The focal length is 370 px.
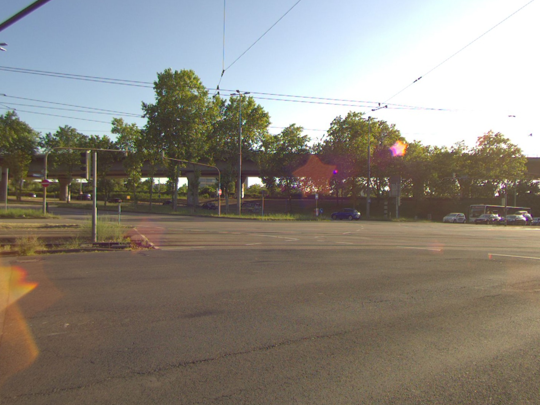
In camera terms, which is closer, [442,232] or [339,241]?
[339,241]

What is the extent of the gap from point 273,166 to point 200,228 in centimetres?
5616

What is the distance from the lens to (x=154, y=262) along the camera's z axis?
8533 mm

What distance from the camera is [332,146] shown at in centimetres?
7210

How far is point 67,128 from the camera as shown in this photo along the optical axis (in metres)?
69.1

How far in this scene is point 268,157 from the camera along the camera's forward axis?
74.1 meters

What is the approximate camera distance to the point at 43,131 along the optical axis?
2685 inches

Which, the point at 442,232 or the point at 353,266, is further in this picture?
the point at 442,232

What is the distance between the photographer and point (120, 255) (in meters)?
9.36

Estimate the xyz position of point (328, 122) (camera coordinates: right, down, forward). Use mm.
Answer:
(10979, -14548, 71694)

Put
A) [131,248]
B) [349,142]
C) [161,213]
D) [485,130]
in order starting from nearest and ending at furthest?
1. [131,248]
2. [161,213]
3. [349,142]
4. [485,130]

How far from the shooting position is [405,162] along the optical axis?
215 ft

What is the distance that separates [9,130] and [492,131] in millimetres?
92511

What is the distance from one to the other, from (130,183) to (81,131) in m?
29.5

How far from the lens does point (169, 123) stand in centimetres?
4258

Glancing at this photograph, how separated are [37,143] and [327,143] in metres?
57.9

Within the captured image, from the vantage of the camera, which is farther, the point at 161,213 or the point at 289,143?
the point at 289,143

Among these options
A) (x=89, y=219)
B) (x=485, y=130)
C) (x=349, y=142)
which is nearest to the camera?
(x=89, y=219)

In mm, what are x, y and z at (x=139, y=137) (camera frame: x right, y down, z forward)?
(-17721, -8526, 49827)

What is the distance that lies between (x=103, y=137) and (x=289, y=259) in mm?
49226

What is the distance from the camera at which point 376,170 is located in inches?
2514

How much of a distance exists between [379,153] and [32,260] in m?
62.0

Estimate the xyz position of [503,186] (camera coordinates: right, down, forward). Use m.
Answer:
(45.66, -2.95, 76.09)
